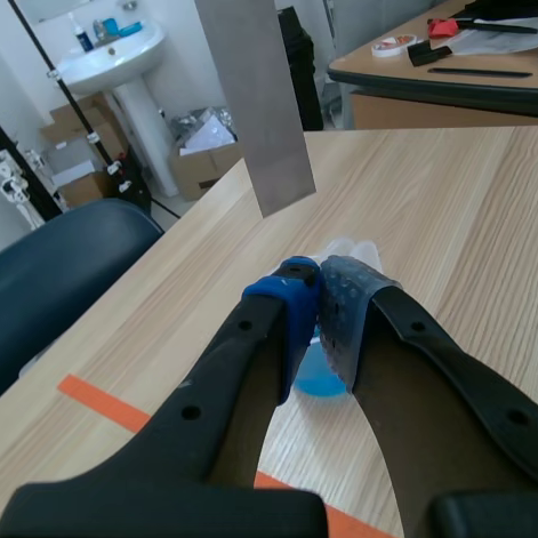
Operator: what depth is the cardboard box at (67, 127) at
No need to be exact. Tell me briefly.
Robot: Roughly 2356 millimeters from the viewpoint.
